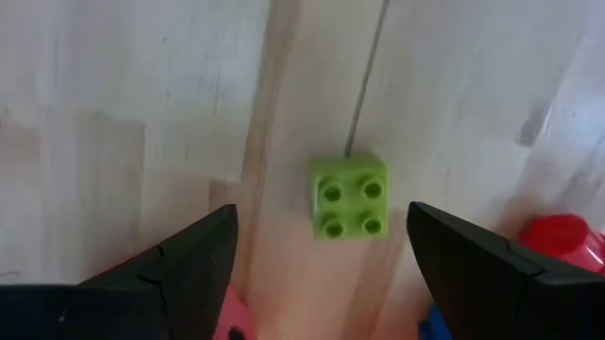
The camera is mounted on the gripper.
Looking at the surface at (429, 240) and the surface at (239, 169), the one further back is the surface at (239, 169).
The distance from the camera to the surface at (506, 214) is 15.6 cm.
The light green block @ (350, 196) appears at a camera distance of 12.7 cm.
